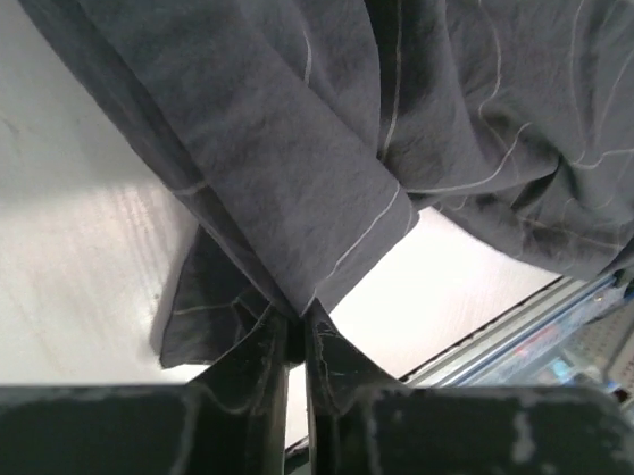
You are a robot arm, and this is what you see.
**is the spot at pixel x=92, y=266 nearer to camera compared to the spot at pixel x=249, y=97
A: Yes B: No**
B

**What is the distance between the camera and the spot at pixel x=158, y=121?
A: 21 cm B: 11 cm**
B

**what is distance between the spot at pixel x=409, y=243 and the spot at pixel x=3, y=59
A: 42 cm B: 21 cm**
B

